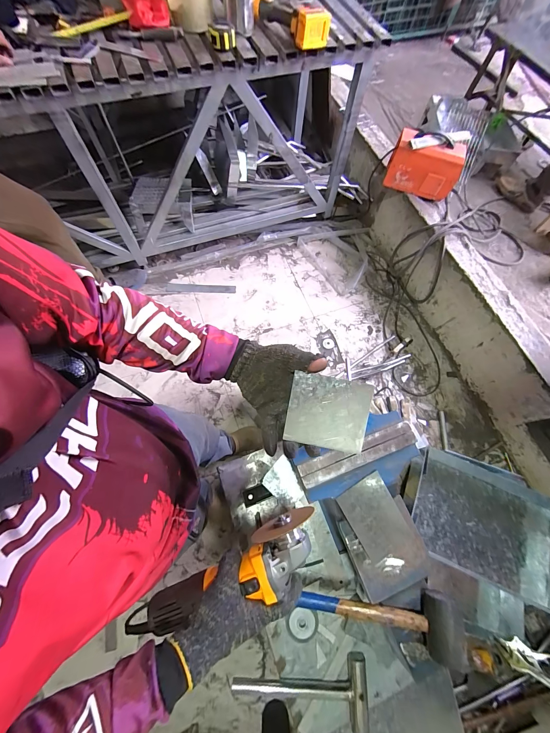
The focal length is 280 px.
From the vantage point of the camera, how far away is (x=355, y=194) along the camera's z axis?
5.448 feet

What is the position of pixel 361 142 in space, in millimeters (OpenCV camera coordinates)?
(481, -1249, 1531)

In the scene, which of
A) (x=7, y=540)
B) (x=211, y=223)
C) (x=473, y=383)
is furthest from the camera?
(x=211, y=223)

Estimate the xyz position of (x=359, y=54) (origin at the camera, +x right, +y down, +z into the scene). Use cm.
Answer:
(30.9, -113.6, 100.1)

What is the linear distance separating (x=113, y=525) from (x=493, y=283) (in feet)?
5.138

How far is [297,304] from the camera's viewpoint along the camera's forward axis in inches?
62.55

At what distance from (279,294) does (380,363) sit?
2.270ft

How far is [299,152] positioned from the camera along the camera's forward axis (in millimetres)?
1683

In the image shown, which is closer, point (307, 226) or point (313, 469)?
point (313, 469)

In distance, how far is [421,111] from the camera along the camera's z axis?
1.781 m

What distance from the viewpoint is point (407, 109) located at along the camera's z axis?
5.824 feet

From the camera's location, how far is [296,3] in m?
1.012

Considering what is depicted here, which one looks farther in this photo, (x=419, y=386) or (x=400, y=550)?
(x=419, y=386)

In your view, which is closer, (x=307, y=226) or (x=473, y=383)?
(x=473, y=383)

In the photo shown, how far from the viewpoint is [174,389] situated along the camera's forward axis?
138.3cm

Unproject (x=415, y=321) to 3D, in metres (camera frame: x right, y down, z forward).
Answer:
(0.814, -0.262, 1.589)

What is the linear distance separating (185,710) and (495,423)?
1700 millimetres

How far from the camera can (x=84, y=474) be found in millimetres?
253

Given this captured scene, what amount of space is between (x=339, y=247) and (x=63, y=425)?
70.66 inches

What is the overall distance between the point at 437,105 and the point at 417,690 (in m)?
2.866

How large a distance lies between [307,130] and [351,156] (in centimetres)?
50.8

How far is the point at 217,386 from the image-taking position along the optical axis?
4.593ft

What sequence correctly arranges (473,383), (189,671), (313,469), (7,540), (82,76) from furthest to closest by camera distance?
1. (473,383)
2. (82,76)
3. (313,469)
4. (189,671)
5. (7,540)
